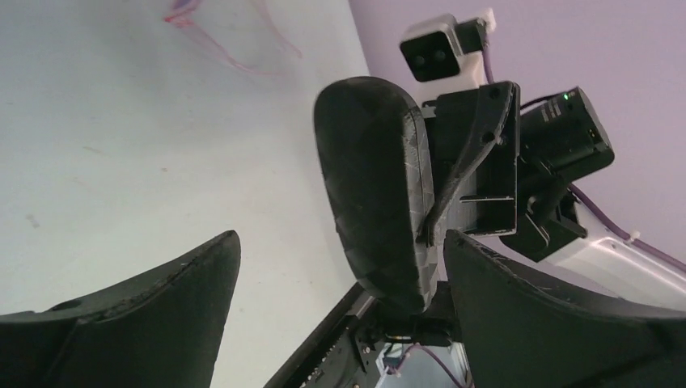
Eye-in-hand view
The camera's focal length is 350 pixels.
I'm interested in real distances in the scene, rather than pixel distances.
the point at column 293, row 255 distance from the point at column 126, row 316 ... 0.378 metres
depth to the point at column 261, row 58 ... 0.455 metres
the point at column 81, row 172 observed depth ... 0.262 metres
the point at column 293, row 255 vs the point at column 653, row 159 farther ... The point at column 653, row 159
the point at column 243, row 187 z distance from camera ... 0.393 metres
